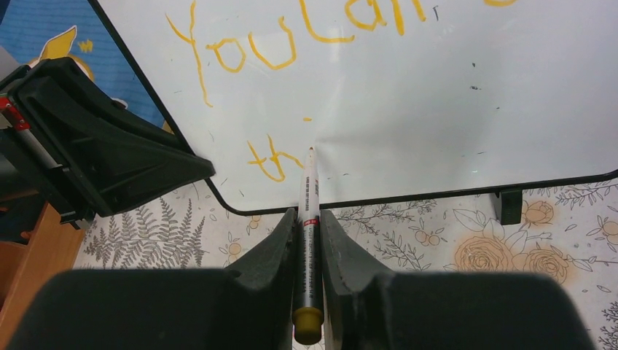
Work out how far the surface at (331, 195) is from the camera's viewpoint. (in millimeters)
251
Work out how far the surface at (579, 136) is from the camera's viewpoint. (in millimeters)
185
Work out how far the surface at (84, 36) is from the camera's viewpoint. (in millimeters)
450
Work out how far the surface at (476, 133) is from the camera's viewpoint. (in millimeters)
196
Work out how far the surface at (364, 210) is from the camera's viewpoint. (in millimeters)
276
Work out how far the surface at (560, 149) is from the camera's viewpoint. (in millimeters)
192
